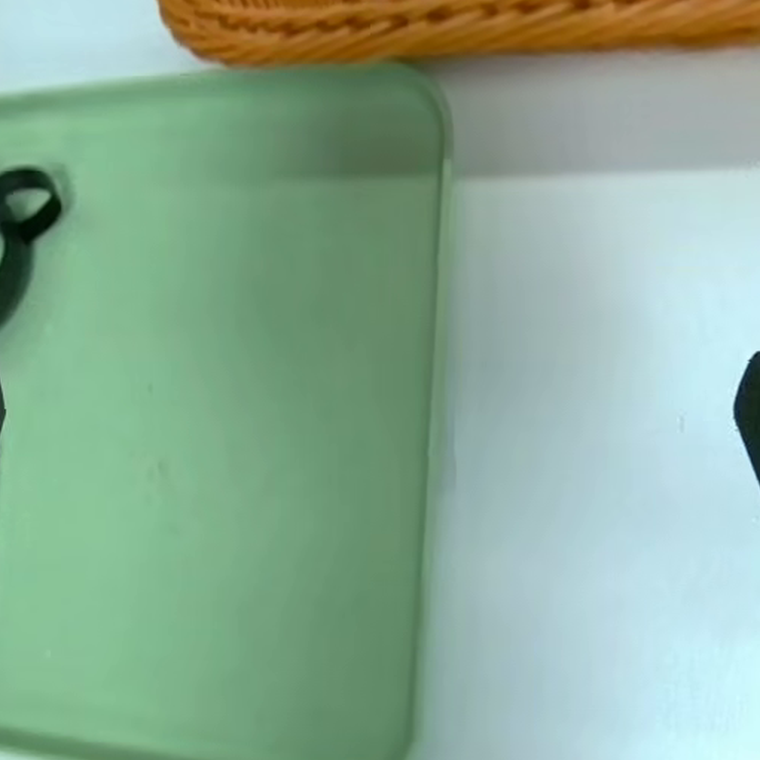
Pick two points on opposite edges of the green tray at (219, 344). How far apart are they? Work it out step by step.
Real size ≈ 27.1 cm
Opposite edges: (13, 747), (63, 91)
Apparent size = √((63 - 13)² + (747 - 91)²) = 658 px
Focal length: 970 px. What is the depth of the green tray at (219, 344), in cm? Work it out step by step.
Distance = focal length · real size / apparent size = 970 · 27.1 / 658 = 39.9 cm
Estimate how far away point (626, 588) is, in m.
0.313
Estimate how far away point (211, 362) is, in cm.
37.3
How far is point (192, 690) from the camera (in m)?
0.360
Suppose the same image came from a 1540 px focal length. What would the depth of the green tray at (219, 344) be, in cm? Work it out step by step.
Distance = focal length · real size / apparent size = 1540 · 27.1 / 658 = 63.4 cm
